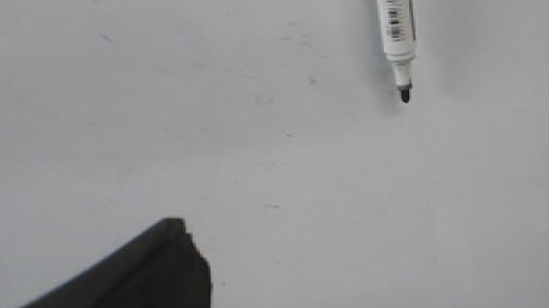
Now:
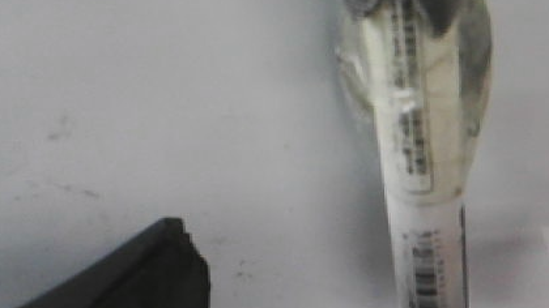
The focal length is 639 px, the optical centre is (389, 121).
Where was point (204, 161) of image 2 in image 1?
out of view
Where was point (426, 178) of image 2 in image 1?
out of view
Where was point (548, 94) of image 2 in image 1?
out of view
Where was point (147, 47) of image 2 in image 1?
out of view
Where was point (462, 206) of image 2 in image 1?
out of view
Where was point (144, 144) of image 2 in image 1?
out of view
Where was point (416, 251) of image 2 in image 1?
out of view
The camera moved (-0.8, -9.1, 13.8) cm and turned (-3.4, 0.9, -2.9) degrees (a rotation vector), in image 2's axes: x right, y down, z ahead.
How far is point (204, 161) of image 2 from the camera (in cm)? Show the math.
Same point in image 1: out of view, so can't triangulate
Estimated depth: about 14.0 cm
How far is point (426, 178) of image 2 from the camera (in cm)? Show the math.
Same point in image 1: out of view, so can't triangulate
Estimated depth: about 11.5 cm
